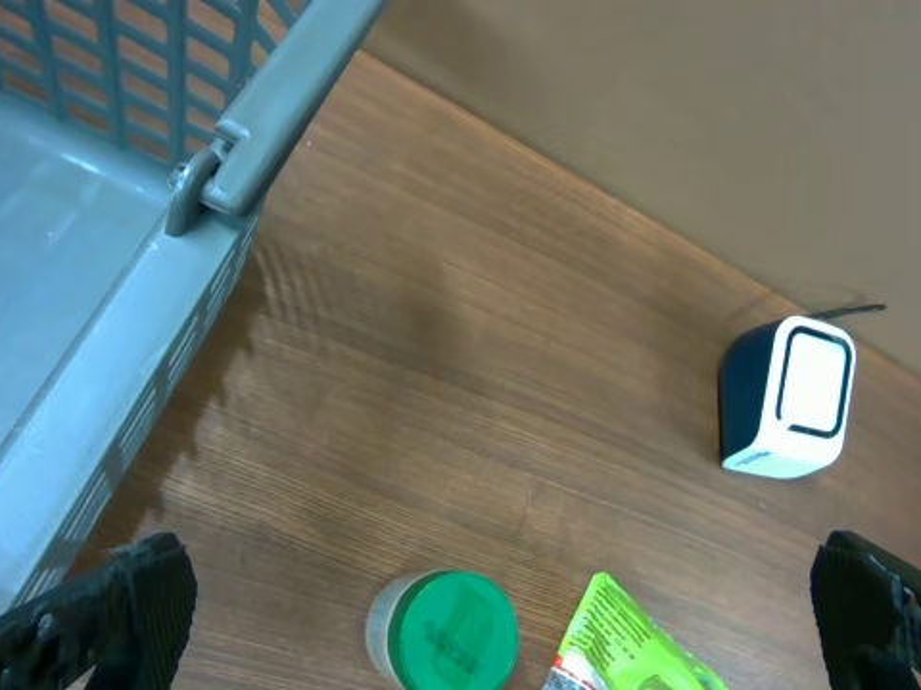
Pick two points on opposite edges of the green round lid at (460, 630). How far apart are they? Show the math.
True span ≈ 6.8 cm
Edge pixels: (390, 630), (519, 630)
Span in the image = 519 - 390 = 129 px
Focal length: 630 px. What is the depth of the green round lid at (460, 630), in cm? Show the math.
Depth = focal length · true span / span in the image = 630 · 6.8 / 129 = 33.2 cm
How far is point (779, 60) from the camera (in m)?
0.421
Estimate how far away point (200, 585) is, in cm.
35.3
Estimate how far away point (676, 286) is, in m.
0.575
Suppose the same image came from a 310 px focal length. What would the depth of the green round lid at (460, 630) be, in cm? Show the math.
Depth = focal length · true span / span in the image = 310 · 6.8 / 129 = 16.3 cm
